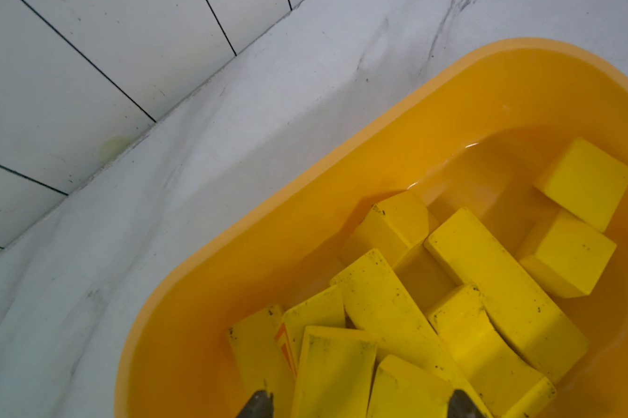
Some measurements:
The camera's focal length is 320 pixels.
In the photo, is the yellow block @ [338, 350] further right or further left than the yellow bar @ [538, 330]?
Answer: left
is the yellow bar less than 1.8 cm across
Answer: no
